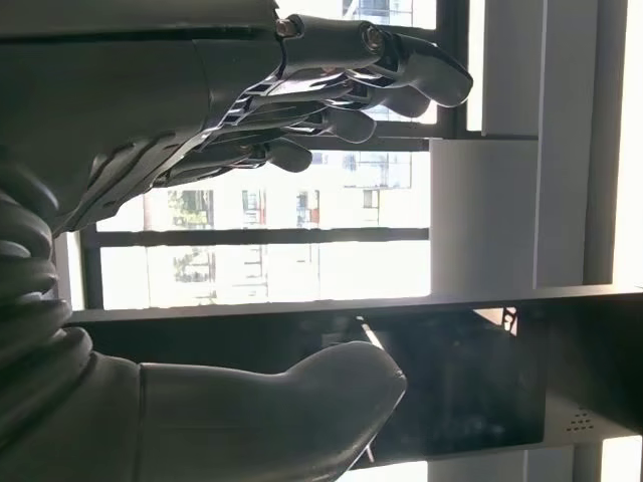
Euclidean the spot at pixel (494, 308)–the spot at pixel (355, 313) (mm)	122
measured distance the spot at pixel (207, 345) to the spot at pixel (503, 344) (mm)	248
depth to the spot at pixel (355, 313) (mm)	348
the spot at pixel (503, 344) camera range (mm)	367
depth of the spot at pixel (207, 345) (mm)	338
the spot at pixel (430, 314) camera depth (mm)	355
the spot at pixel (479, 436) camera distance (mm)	370
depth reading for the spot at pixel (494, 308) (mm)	363
